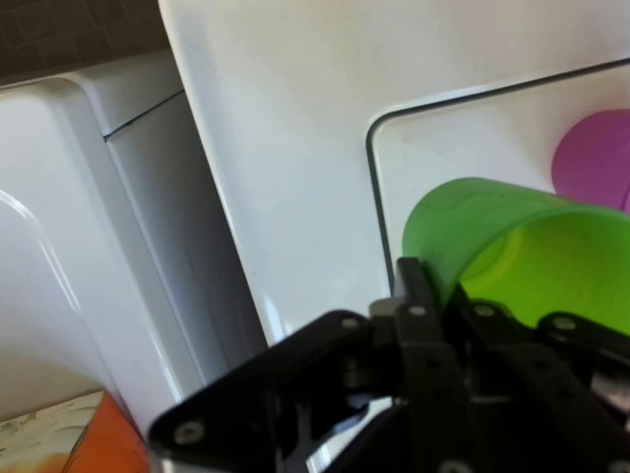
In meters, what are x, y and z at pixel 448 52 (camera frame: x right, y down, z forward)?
(0.067, -0.093, 0.240)

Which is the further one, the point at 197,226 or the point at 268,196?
the point at 197,226

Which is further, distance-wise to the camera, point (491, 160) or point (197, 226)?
point (197, 226)

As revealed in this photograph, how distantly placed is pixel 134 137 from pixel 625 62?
11.55 inches

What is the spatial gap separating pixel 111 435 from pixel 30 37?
108.4cm

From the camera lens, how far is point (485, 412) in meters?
0.091

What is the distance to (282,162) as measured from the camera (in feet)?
0.853

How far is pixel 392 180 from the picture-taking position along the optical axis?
0.268m

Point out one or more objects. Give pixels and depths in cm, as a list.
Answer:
- magenta cup [604,154]: 20.5 cm

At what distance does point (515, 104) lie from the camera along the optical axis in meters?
0.251

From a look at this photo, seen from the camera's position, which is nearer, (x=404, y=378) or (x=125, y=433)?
(x=404, y=378)

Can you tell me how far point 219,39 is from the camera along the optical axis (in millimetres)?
233

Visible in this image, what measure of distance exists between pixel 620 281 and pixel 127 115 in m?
0.294

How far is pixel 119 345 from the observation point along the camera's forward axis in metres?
0.306

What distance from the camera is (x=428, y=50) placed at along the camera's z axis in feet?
0.787

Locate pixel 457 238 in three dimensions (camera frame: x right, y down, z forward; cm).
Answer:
(4.5, 0.1, 15.2)

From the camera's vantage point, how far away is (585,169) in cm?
21.8

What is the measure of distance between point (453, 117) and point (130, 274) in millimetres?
203
